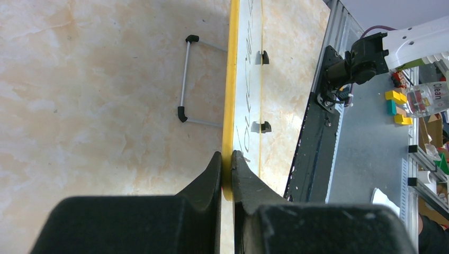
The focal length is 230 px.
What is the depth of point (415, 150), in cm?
79.5
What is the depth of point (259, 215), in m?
0.035
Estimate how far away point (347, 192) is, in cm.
56.5
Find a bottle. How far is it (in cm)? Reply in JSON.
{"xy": [428, 95], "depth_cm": 79.2}
